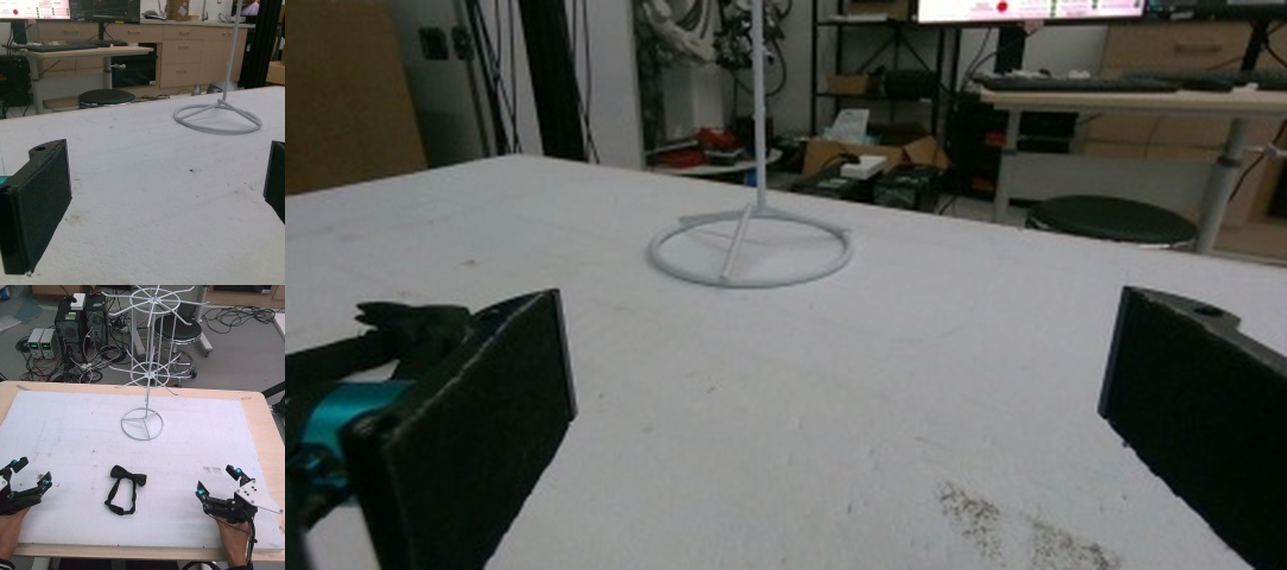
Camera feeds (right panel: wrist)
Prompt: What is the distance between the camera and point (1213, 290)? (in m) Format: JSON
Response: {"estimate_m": 0.313}

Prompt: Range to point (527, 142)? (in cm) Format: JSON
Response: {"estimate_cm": 157.1}

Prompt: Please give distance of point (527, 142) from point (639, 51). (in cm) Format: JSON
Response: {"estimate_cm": 164.2}

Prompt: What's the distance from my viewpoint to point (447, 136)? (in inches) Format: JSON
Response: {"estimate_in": 81.9}

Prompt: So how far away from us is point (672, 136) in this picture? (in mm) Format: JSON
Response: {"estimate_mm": 3317}

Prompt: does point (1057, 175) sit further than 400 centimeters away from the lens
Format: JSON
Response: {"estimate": false}

